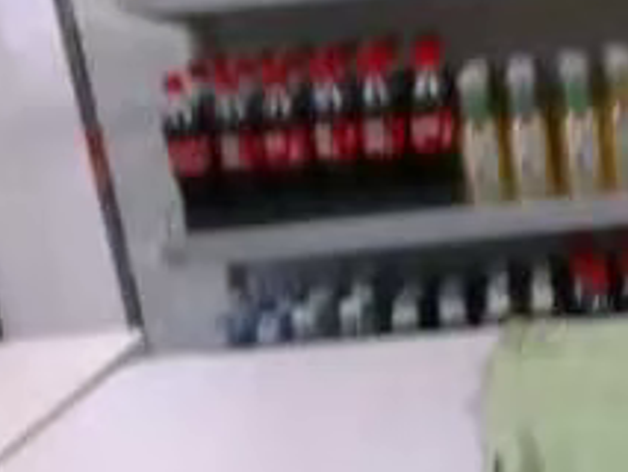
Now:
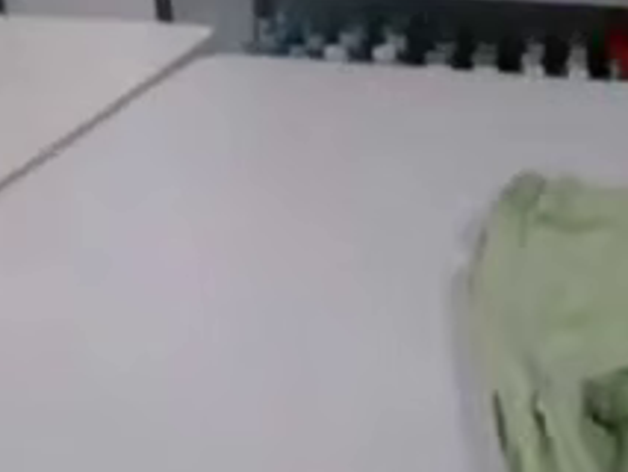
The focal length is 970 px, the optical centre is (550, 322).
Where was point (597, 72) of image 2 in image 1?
[561, 292]
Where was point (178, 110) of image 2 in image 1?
[90, 430]
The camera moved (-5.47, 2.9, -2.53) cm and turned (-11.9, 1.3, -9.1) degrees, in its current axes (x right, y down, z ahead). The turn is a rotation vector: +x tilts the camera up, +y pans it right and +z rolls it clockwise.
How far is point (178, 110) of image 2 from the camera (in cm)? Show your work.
Same point in image 1: (90, 430)
Lens distortion: small
With the camera's turn undone = (90, 430) rotated by (11.9, -1.3, 9.1) degrees = (64, 151)
Parallax in x = 64 - 178 = -114 px
Pixels from centre = 64 - 550 = -486 px
Depth = (focal length · move right - pixels from centre · move ahead) / parallax = (970 · (-5.47) - (-486) · (-2.53)) / (-114) = (-5305.9 - 1229.58) / (-114) = -6535.48 / (-114) = 57.3 cm
